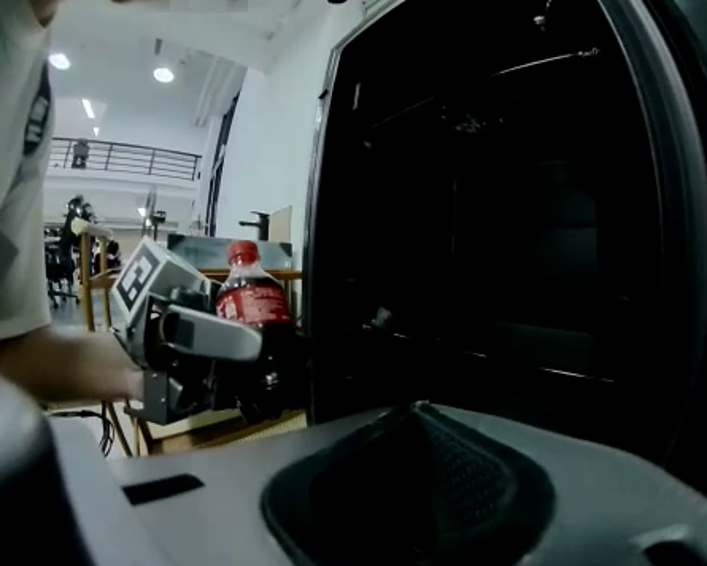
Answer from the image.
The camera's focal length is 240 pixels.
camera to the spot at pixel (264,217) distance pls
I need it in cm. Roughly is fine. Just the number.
126
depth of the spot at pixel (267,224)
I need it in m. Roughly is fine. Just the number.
1.27
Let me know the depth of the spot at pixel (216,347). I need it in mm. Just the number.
141
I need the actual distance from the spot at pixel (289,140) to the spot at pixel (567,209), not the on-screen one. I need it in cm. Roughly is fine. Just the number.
143
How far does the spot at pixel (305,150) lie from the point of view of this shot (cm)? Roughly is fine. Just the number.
114
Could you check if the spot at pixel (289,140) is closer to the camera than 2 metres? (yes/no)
yes
